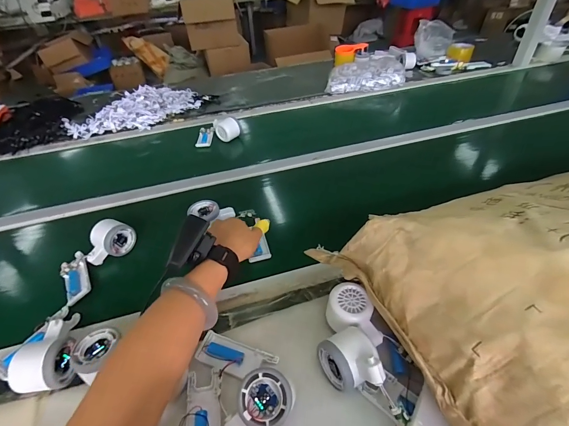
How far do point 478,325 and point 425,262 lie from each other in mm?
71

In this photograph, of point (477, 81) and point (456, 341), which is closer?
point (456, 341)

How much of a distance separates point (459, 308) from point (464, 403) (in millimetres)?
77

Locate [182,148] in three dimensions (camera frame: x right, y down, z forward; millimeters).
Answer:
(-285, -180, 857)

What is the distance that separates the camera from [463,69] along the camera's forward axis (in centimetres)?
117.7

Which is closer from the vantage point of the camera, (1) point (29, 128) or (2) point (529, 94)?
(1) point (29, 128)

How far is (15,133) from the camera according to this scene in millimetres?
937

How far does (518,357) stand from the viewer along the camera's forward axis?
228 mm

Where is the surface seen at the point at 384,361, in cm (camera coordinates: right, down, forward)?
(12.5, 18.5, 38.3)

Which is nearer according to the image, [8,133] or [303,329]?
[303,329]

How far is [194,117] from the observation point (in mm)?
1020

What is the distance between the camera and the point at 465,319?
0.853ft

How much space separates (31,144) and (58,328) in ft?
2.532

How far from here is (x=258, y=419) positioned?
314mm

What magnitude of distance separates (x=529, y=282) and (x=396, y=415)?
18.7 cm

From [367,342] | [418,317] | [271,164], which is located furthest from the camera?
[271,164]

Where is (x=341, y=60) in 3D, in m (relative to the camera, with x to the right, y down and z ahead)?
(0.237, -0.638, 1.280)

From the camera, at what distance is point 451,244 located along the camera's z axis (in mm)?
296

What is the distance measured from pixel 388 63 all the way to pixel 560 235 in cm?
98.2

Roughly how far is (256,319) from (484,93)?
1.375m

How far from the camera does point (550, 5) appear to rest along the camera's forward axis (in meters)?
1.019

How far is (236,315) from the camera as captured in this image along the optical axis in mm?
451

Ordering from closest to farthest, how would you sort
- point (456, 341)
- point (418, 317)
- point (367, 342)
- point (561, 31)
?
point (456, 341), point (418, 317), point (367, 342), point (561, 31)
